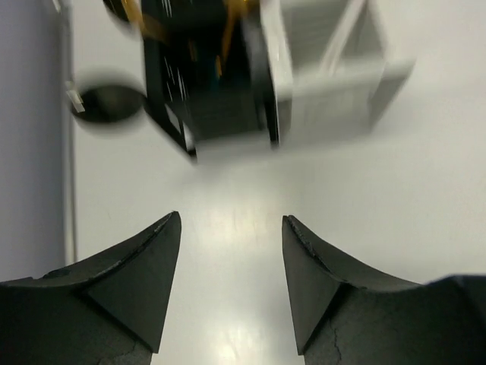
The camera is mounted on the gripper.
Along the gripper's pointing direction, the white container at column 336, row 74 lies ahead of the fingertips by 14.6 cm.
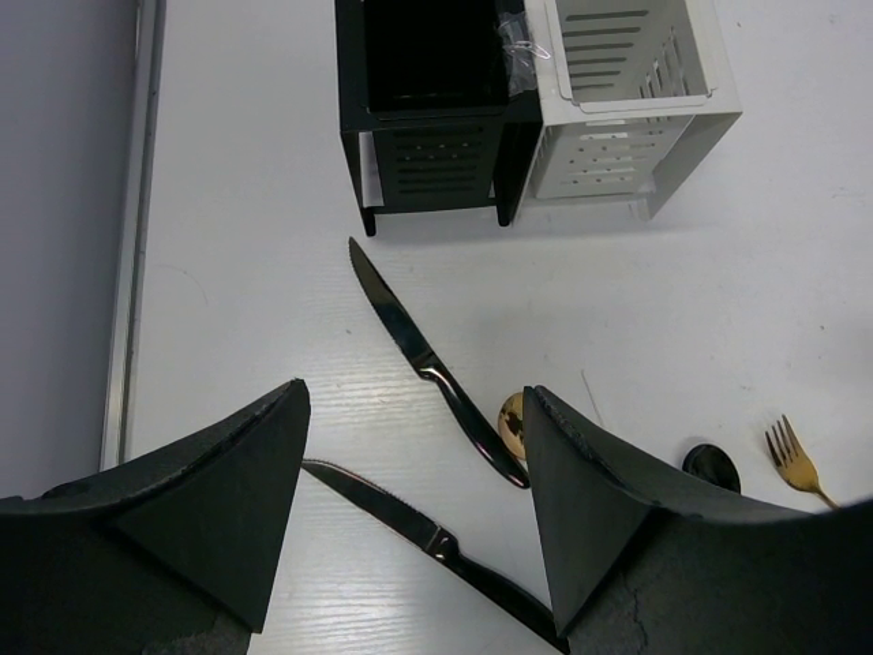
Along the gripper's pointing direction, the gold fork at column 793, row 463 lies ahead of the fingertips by 8.2 cm.
